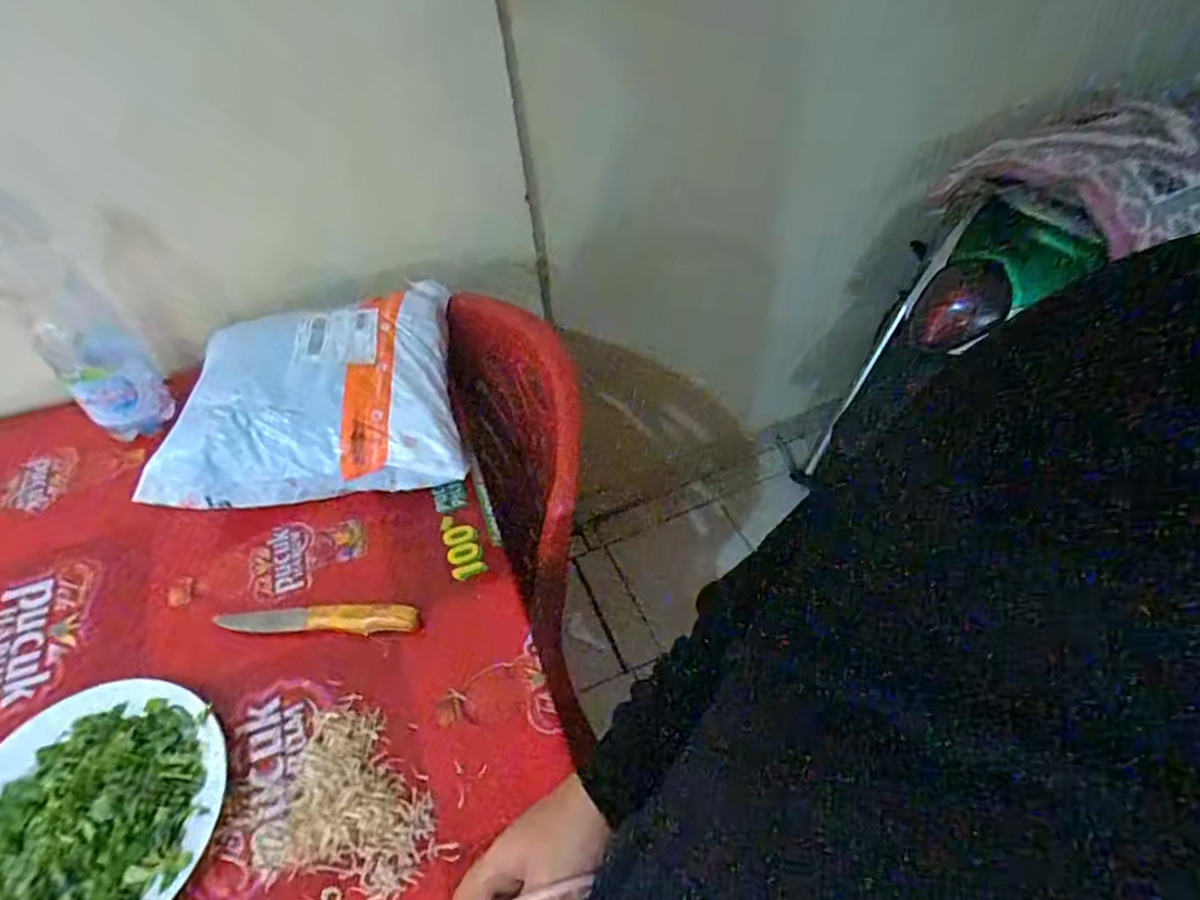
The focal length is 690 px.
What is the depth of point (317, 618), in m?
0.658
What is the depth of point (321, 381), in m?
0.739
